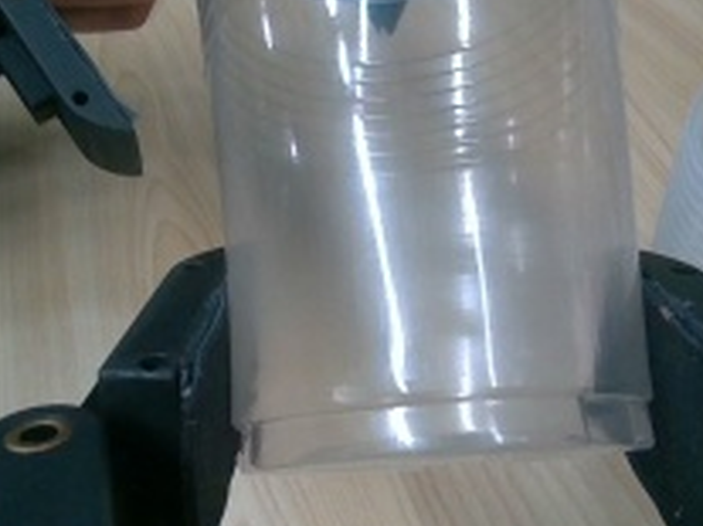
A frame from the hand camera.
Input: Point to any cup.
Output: [419, 171]
